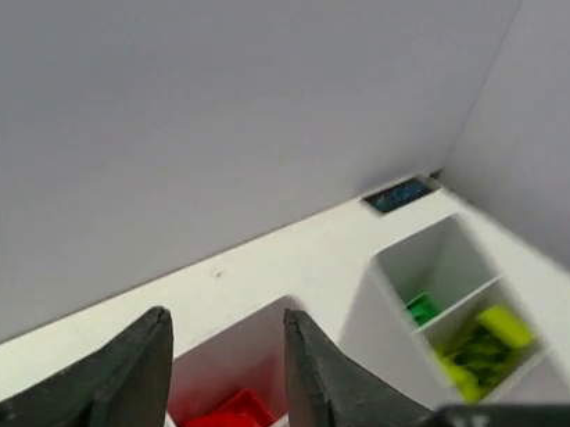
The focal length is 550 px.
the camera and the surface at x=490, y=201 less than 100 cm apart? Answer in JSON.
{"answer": true}

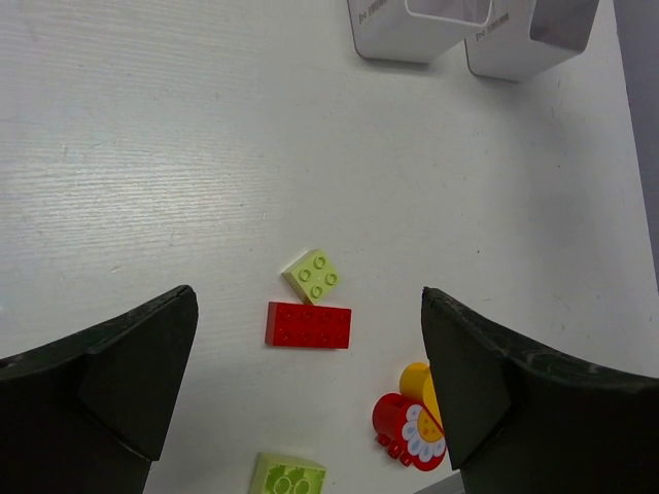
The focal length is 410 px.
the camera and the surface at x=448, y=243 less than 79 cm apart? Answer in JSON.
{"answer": true}

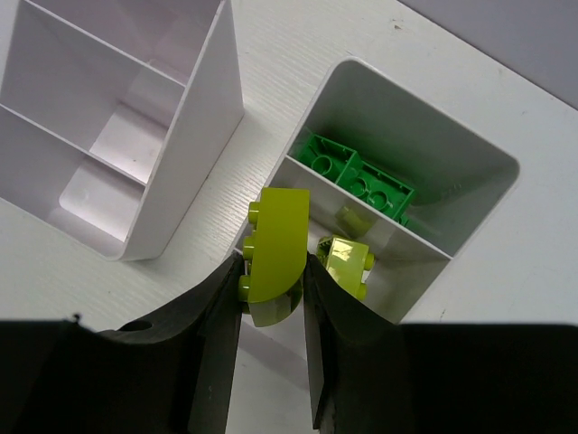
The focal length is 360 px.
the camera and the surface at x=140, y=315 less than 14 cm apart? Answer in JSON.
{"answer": false}

